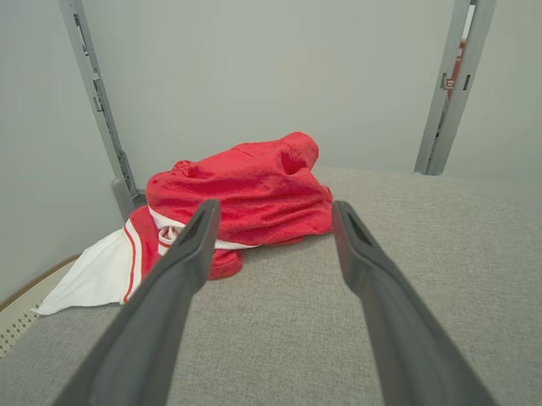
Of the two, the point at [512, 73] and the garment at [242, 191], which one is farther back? point at [512, 73]
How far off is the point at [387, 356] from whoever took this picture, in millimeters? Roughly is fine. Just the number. 63
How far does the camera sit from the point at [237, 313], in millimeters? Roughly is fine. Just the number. 259
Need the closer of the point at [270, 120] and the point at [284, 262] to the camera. point at [284, 262]
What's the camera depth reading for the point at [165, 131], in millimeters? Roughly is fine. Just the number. 884
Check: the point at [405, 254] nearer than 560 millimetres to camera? yep
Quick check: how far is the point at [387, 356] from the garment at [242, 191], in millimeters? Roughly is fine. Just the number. 245
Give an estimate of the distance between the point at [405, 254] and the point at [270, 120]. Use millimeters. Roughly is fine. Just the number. 584
